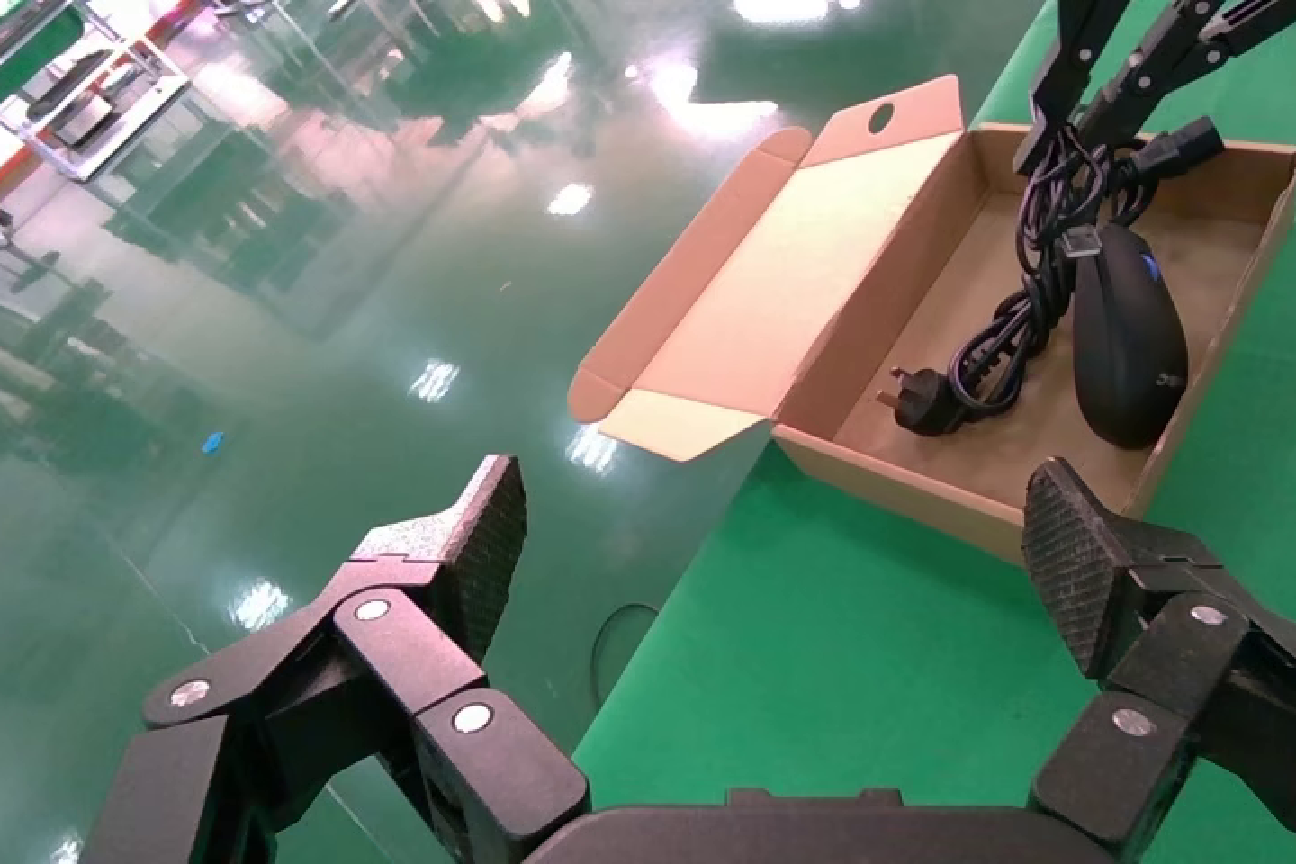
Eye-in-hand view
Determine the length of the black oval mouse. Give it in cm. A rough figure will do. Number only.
10

